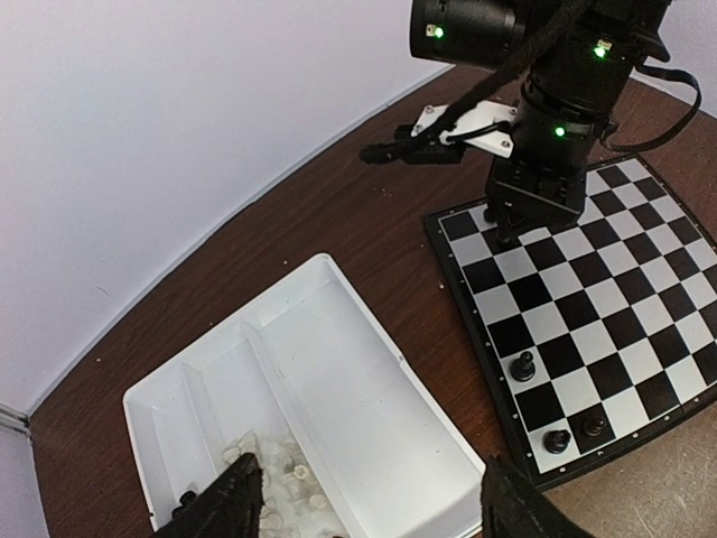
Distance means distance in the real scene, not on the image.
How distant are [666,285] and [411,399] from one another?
25.2 cm

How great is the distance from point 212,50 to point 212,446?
439 millimetres

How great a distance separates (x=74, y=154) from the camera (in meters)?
0.34

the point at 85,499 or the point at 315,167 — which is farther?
the point at 315,167

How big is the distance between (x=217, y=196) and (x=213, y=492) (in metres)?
0.49

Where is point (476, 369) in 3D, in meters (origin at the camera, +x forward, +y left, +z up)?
(0.299, -0.090, -0.074)

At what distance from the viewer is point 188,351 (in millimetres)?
342

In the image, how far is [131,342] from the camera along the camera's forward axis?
0.42m

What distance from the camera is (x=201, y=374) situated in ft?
1.19

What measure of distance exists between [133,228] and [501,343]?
46.6cm

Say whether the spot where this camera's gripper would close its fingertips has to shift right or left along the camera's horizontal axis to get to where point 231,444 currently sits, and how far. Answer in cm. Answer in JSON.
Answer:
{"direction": "left", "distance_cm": 12.9}

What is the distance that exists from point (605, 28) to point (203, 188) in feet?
1.61

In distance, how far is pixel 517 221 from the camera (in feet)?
0.96

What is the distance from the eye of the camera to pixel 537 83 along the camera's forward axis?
181 millimetres

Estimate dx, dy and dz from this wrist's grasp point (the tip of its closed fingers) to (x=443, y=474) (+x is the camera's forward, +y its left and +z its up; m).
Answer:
(0.164, -0.055, -0.095)

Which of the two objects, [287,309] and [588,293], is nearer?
[588,293]

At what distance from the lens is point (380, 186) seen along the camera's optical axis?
1.475 ft

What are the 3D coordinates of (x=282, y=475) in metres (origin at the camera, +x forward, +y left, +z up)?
(0.284, 0.073, -0.165)

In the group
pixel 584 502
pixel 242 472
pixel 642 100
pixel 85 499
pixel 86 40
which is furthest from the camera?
pixel 642 100

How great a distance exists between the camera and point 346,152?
20.02 inches

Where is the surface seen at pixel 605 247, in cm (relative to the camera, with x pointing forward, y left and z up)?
(30.6, -22.2, 3.1)

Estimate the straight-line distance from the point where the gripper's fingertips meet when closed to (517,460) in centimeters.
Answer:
19.5

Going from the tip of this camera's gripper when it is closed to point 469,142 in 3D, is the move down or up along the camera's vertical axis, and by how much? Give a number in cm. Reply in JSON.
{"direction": "up", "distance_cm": 14.4}

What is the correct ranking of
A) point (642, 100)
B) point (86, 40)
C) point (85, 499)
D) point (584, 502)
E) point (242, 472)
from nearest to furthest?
point (242, 472) < point (584, 502) < point (86, 40) < point (85, 499) < point (642, 100)

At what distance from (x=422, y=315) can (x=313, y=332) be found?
10.6 centimetres

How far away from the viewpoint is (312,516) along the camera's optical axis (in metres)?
0.26

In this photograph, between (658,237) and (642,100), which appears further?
(642,100)
